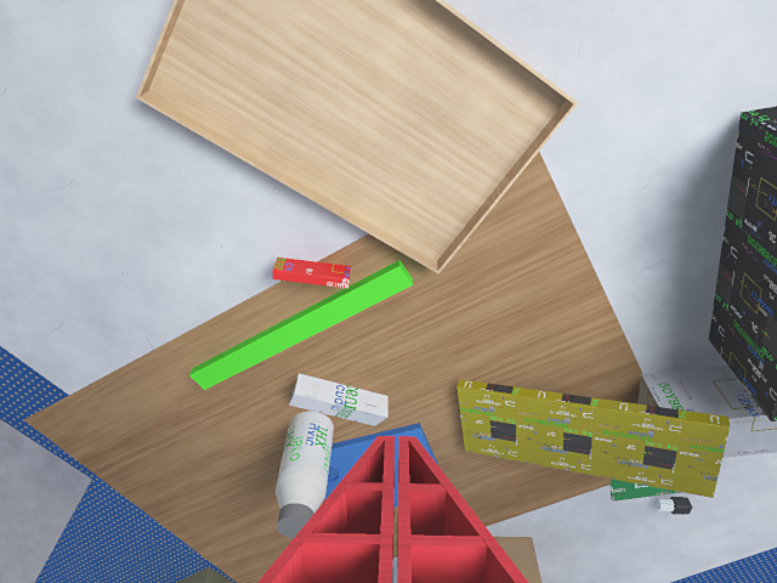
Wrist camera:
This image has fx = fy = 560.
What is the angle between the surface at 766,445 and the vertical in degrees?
Approx. 90 deg.
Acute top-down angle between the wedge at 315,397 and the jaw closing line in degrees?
Approx. 18 deg.
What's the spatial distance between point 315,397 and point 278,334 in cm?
Approx. 6.8 centimetres.
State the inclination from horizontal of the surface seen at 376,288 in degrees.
Approx. 0 deg.
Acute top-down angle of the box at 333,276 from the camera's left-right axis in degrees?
Approx. 8 deg.
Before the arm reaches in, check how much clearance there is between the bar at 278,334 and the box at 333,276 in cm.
Approx. 0.9 centimetres.
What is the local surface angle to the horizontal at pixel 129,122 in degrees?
Approx. 0 deg.
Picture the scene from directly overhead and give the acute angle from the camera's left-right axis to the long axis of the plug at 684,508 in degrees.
Approx. 2 deg.
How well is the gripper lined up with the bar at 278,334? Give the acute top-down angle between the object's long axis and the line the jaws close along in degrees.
Approx. 31 deg.
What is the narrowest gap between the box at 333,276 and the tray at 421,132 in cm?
Approx. 4.1 centimetres.
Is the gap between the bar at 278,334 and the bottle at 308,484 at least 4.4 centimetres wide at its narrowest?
Yes.
